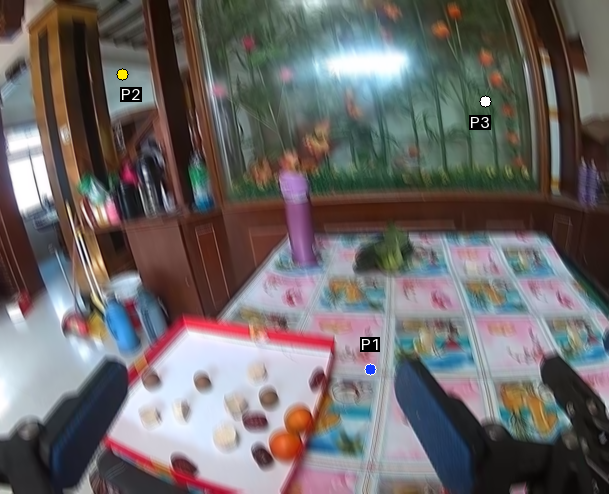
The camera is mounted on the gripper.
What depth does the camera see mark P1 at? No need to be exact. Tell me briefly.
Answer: About 41 cm.
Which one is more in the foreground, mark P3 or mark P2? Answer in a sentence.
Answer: Mark P3 is closer to the camera.
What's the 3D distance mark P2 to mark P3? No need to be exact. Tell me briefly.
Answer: Roughly 495 cm in a straight line.
